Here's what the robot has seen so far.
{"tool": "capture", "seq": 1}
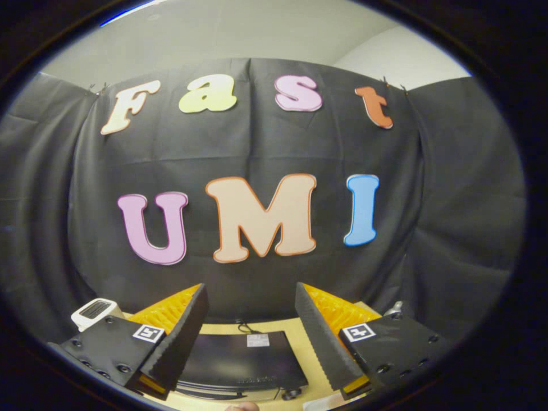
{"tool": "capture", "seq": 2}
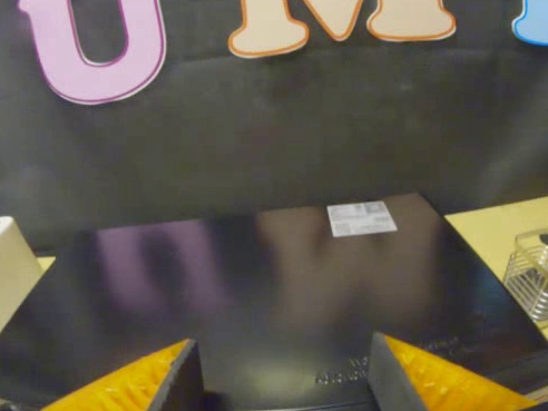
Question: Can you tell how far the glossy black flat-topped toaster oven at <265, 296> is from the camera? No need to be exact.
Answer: 0.20m

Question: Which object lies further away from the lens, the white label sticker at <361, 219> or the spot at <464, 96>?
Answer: The spot at <464, 96>

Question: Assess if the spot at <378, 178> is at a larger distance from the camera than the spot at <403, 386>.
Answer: Yes

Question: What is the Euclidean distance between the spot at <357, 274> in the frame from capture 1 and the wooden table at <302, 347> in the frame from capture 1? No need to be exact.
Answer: 0.40m

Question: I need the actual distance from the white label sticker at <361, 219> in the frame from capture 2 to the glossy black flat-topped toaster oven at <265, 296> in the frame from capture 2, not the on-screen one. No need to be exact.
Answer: 0.10m

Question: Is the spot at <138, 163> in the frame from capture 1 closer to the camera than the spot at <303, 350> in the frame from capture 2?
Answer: No

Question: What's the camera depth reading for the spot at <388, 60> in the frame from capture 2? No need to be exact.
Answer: 0.49m

